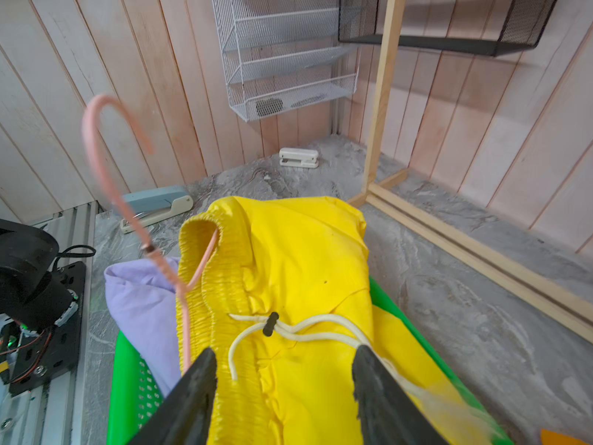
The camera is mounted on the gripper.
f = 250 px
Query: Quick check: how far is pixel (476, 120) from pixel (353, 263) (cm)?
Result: about 45.5 centimetres
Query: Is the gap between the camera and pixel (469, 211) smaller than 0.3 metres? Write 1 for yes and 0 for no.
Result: 0
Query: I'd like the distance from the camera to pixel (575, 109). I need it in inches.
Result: about 15.5 inches
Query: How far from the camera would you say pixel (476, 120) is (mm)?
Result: about 507 millimetres
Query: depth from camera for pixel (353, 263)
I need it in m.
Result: about 0.254 metres
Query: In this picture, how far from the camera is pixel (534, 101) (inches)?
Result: about 16.8 inches
